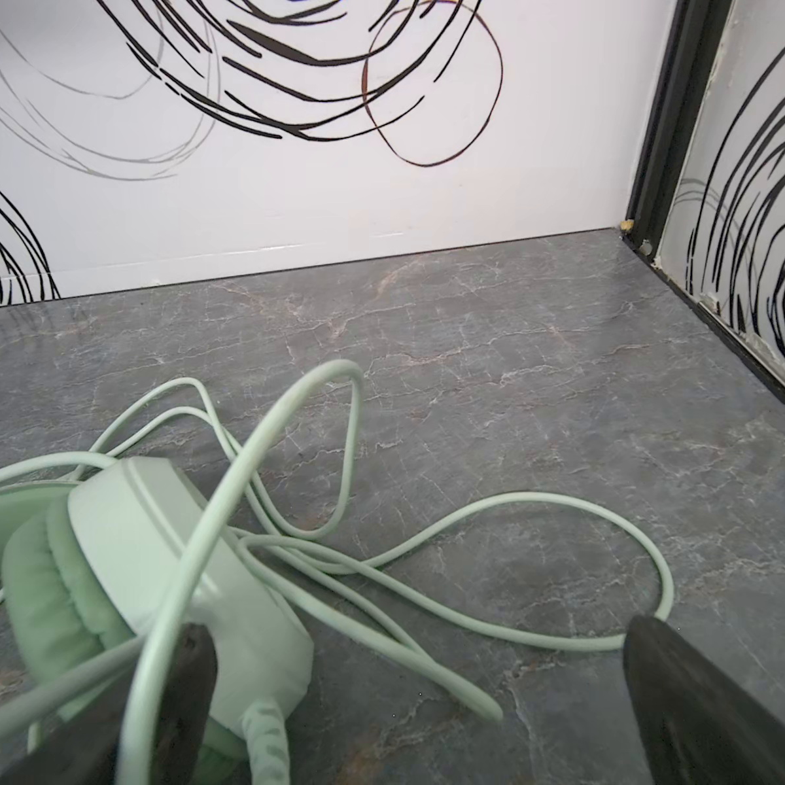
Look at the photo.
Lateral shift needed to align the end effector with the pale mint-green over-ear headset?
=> Left by 7.6 centimeters
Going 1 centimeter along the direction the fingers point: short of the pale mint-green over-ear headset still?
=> Yes
